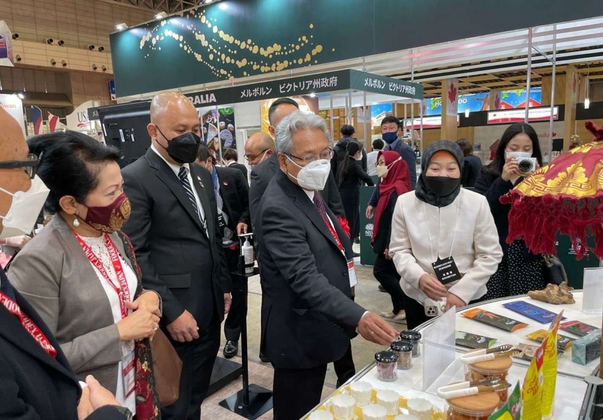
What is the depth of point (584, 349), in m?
1.40
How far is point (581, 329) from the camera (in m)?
1.60
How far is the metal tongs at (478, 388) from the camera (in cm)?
100.7
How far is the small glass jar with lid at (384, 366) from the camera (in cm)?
131.4
